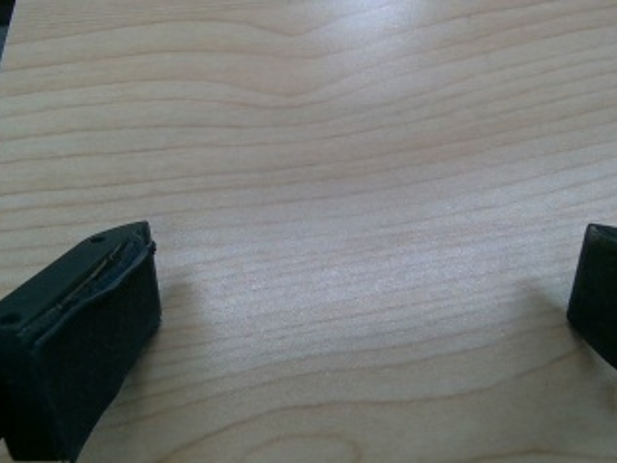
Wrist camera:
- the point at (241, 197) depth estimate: 5.1 inches
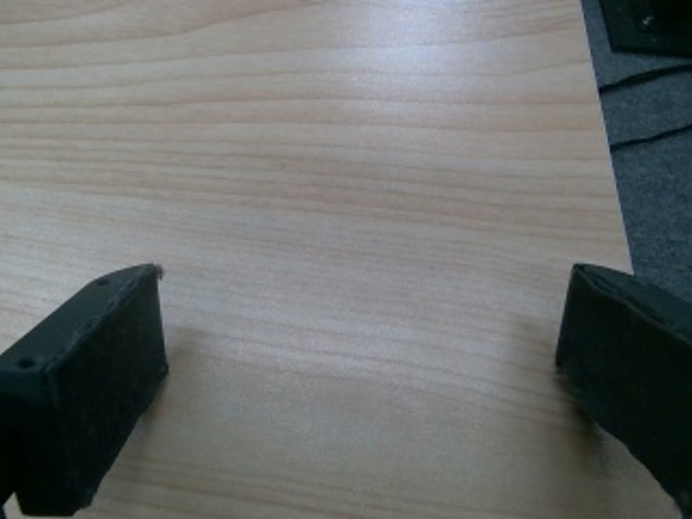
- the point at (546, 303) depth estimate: 4.9 inches
